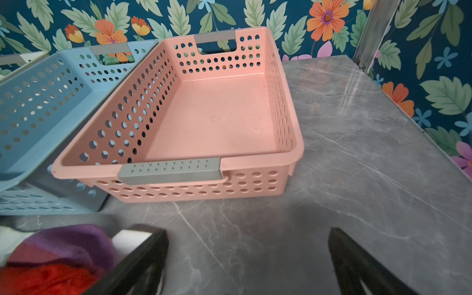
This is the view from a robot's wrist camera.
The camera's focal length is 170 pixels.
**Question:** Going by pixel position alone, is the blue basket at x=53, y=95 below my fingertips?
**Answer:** no

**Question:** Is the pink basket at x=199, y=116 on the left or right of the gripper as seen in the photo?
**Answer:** left

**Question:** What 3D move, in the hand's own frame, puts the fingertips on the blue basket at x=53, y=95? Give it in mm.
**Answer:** left: 360, up: 24 and forward: 248

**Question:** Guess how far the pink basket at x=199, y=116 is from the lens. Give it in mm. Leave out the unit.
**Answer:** 293

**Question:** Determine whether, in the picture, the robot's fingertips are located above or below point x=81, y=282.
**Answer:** above

